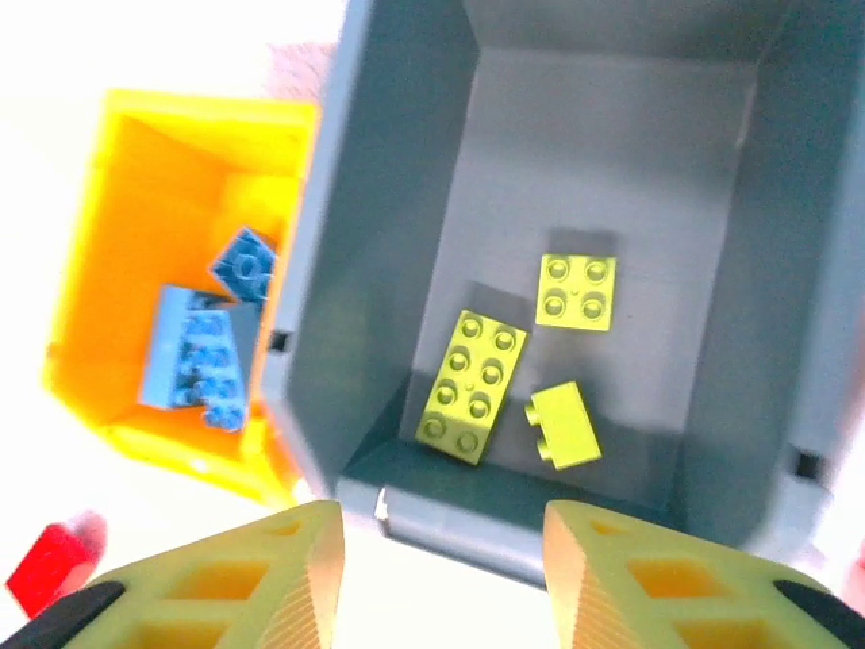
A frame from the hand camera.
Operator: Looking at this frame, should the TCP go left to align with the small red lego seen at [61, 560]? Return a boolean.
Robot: True
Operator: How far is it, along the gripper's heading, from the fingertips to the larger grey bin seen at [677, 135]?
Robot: Looks like 188 mm.
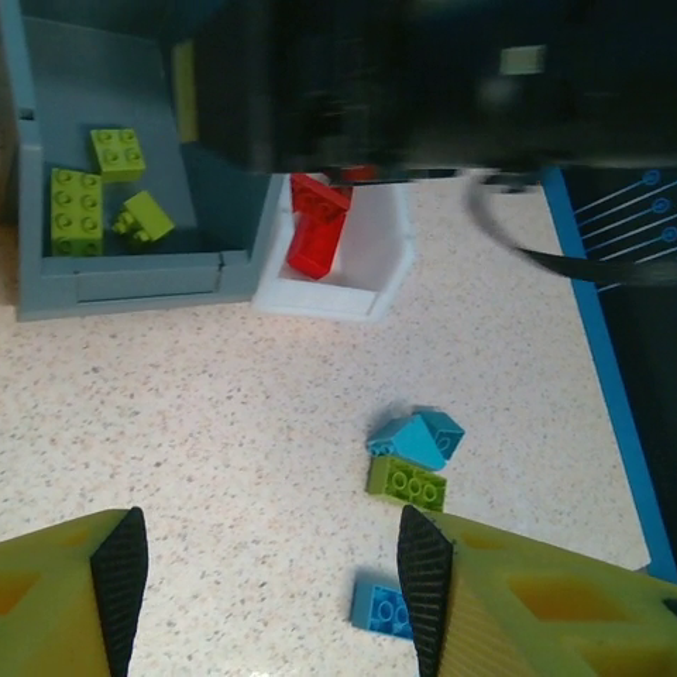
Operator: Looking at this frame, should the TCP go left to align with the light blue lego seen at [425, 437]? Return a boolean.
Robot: False
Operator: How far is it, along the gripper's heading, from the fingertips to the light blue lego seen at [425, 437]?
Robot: Looks like 291 mm.
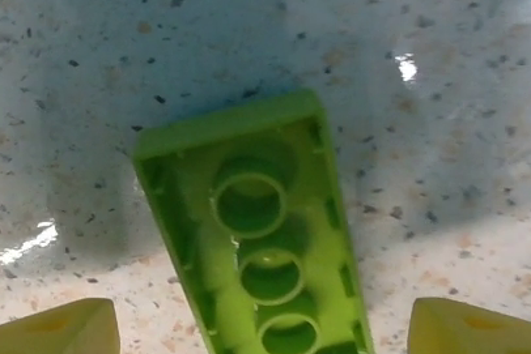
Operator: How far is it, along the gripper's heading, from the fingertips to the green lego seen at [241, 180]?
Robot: Looks like 9 mm.
